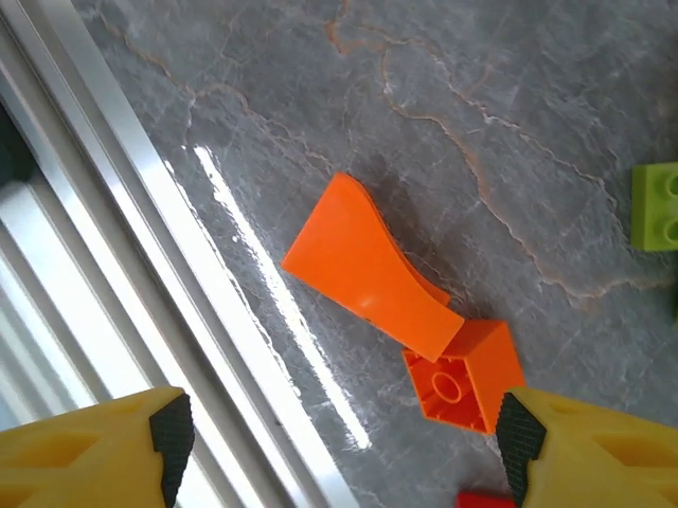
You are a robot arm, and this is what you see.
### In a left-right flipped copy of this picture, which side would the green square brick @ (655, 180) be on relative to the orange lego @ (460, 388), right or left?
left

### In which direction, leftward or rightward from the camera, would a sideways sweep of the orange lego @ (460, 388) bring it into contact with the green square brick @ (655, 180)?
rightward

